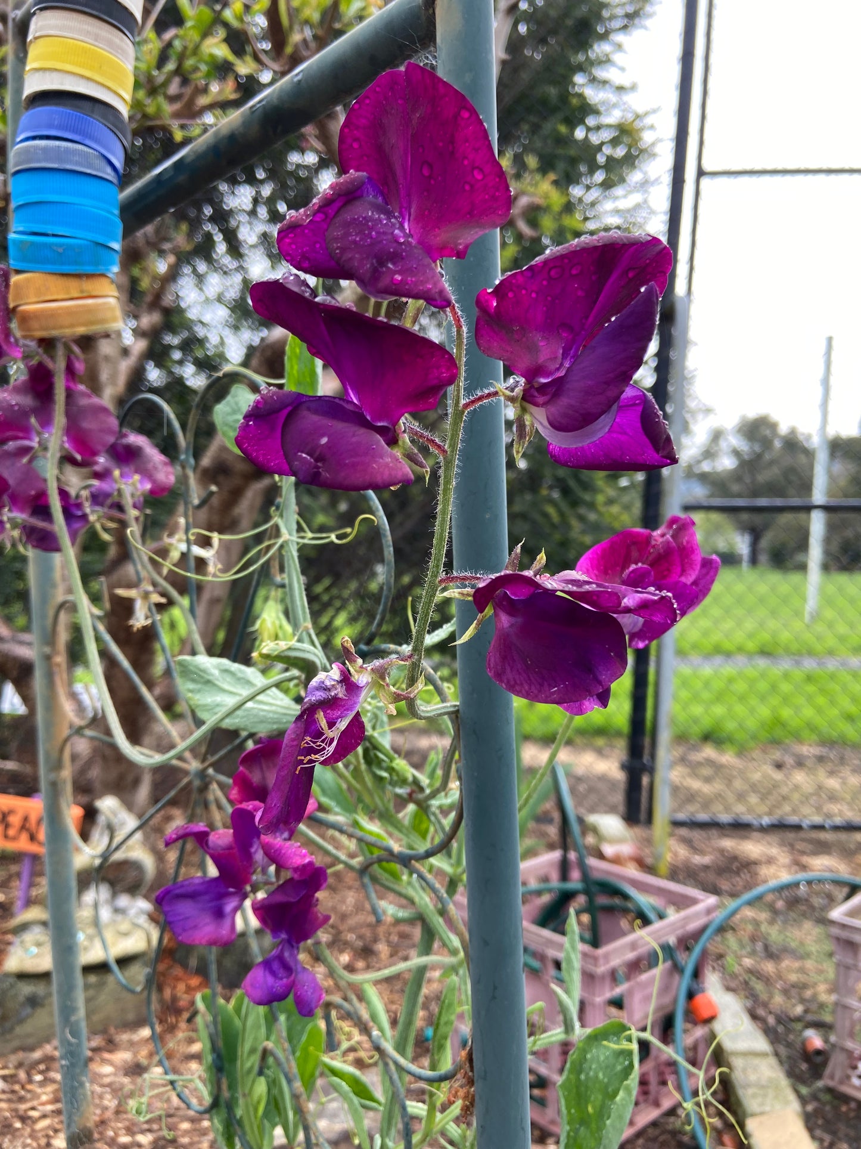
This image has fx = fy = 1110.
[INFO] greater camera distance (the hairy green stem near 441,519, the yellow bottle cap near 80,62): the yellow bottle cap
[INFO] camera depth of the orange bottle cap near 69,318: 33.0 cm
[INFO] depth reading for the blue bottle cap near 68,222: 32.4 cm
